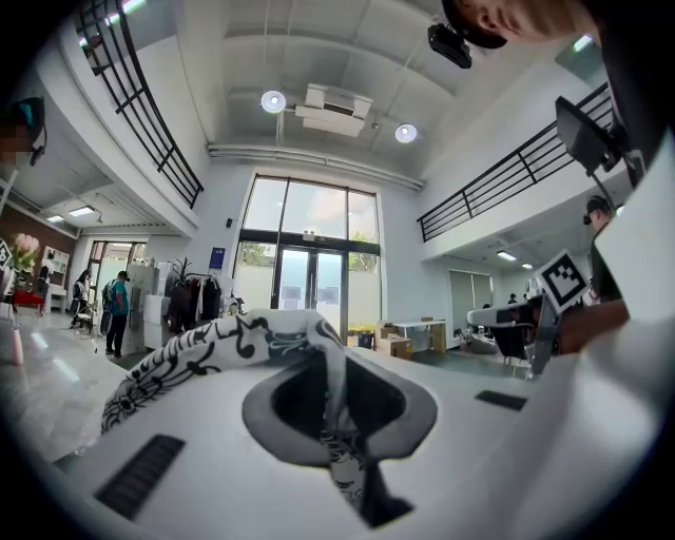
<question>how far away is pixel (410, 177) from the camera in this shot
Use m. A rough figure will do. Tell me briefly.</question>
<answer>About 4.2 m from the camera.</answer>
<question>closer to camera: pixel (232, 283) or pixel (309, 137)? Answer in a sentence.</question>
<answer>It looks like pixel (232, 283) is nearer.</answer>
<question>Looking at this photo, what's the depth of pixel (252, 267) (m)? A rough figure will do. Tell me briefly.</question>
<answer>Close to 3.3 m.</answer>
<question>Between pixel (364, 228) and pixel (407, 308), which is nearer the lens? Tell me briefly.</question>
<answer>Going with pixel (407, 308).</answer>
<question>So how far away from us is pixel (286, 233) in this picture (m)? A rough figure will do. Tell me briefly.</question>
<answer>3.6 m, roughly.</answer>
<question>Not the pixel distance, the real one: how far is pixel (252, 267) from pixel (286, 233) (m)? A rough figure will do. Answer in a sentence.</question>
<answer>They're about 1.1 m apart.</answer>
